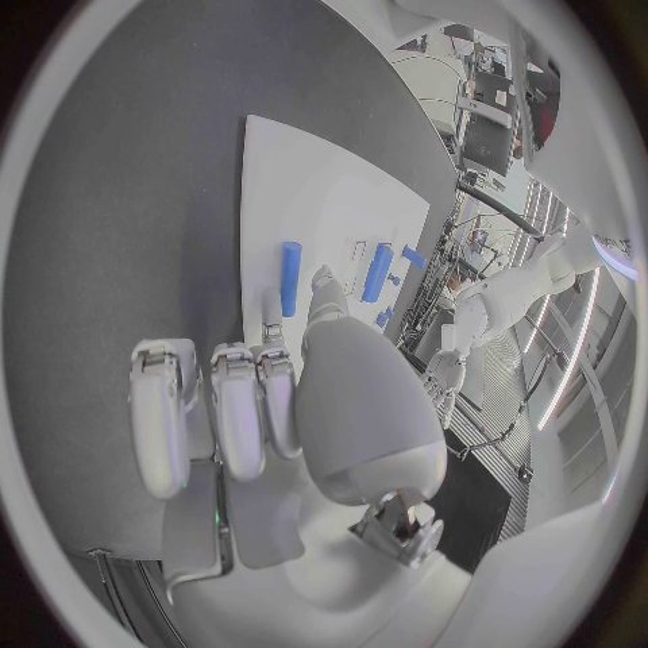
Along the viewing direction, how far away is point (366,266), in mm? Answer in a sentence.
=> The distance from the camera to point (366,266) is 228 mm.
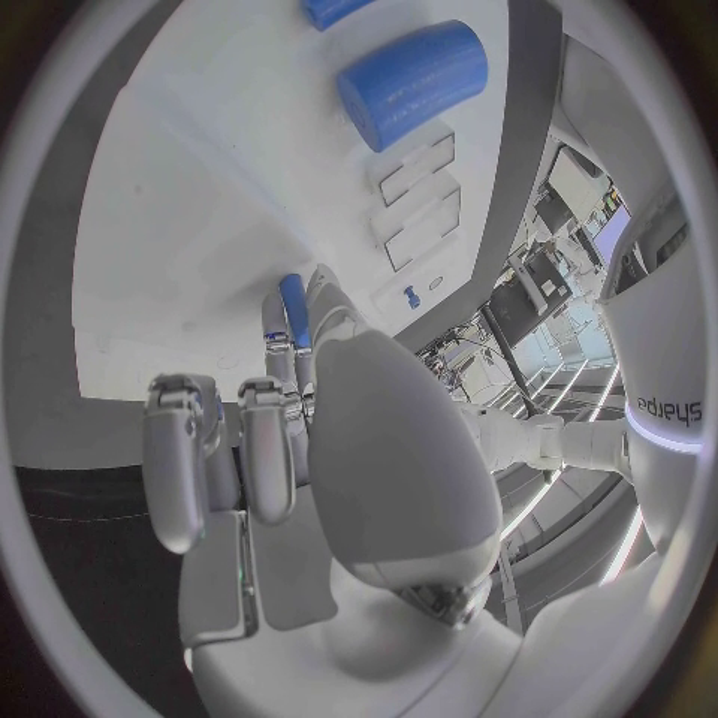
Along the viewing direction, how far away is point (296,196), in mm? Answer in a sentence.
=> The distance from the camera to point (296,196) is 94 mm.
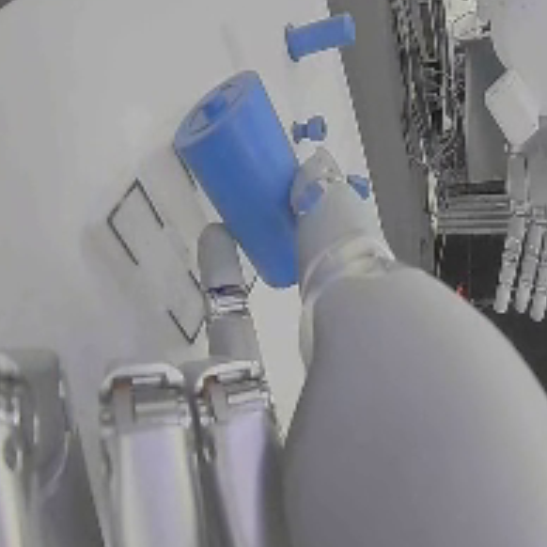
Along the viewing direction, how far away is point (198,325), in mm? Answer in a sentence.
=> The distance from the camera to point (198,325) is 167 mm.
